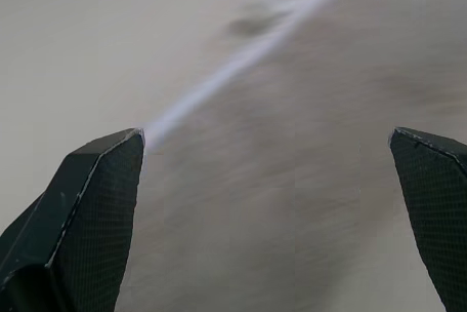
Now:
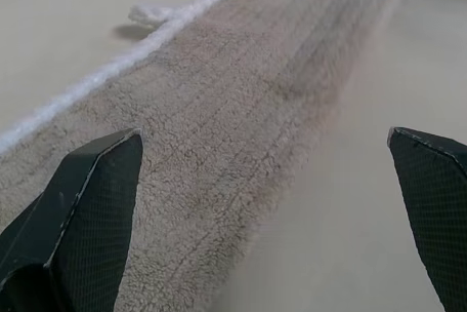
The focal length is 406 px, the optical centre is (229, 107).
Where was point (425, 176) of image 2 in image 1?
on the gripper
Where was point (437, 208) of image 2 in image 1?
on the gripper
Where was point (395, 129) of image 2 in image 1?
on the gripper
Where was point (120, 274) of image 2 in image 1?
on the gripper
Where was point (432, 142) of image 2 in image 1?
on the gripper
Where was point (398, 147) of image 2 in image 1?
on the gripper
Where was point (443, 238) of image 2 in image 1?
on the gripper
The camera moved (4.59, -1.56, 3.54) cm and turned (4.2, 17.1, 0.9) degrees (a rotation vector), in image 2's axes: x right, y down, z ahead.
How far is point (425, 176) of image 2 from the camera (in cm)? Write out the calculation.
Match in image 1: it moves with the camera, so can't triangulate
Depth ~ 8.5 cm
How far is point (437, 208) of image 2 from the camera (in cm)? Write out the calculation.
Match in image 1: it moves with the camera, so can't triangulate
Depth ~ 8.0 cm
